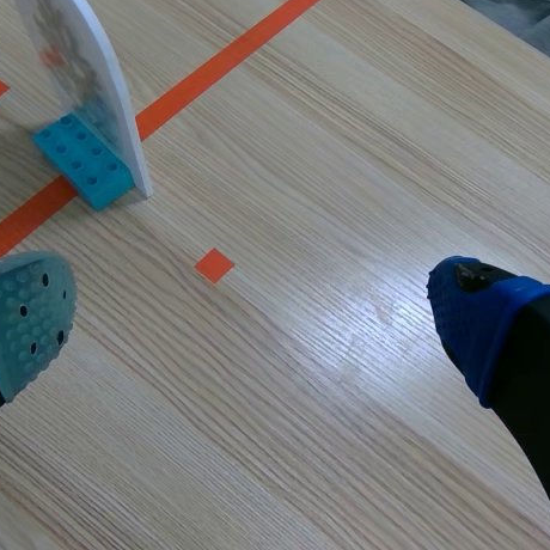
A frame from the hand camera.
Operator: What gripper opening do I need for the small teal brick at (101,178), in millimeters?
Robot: 34 millimeters
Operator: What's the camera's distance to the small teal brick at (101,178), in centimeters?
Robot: 30.4 centimeters
